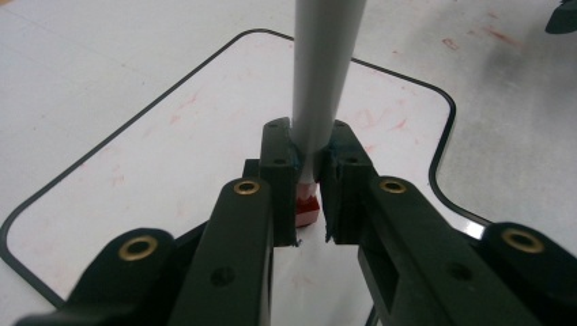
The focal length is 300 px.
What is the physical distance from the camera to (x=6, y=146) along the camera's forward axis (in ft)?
0.532

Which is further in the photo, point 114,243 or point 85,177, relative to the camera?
point 85,177

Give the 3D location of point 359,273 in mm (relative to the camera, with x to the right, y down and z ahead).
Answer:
(29, 45, 121)

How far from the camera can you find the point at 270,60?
0.676ft

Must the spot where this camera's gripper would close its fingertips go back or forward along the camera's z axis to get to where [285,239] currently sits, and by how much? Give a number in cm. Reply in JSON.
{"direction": "back", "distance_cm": 2.2}

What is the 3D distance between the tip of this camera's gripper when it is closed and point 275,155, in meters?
0.023

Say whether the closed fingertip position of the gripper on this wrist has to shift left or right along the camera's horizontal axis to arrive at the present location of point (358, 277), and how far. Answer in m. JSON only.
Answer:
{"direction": "right", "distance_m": 0.024}

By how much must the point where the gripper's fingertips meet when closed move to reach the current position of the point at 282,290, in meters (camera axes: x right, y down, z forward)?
(-0.007, 0.055, 0.009)

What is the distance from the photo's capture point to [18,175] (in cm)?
15.1

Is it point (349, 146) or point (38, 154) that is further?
point (38, 154)

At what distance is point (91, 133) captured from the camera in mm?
168

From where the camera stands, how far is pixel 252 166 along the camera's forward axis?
95 millimetres

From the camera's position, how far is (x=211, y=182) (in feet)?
0.480

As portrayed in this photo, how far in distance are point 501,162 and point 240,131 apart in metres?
0.144

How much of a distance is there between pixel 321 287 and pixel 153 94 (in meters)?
0.154

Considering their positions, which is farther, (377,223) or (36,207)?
(36,207)

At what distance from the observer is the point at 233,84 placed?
19.0 centimetres

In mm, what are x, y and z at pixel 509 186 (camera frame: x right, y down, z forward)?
(113, 12, 150)

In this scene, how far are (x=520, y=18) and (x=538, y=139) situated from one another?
148 millimetres

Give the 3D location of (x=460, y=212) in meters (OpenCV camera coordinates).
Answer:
(0.080, 0.023, 0.137)

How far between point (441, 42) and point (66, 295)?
0.908ft

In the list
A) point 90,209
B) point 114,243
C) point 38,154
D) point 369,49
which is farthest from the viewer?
point 369,49

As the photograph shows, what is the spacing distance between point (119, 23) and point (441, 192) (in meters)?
0.267

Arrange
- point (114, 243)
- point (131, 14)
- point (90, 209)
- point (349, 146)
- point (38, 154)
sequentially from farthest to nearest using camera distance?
point (131, 14), point (38, 154), point (90, 209), point (349, 146), point (114, 243)

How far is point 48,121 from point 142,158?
0.236ft

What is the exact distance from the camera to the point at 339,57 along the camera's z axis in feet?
0.221

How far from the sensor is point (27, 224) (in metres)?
0.132
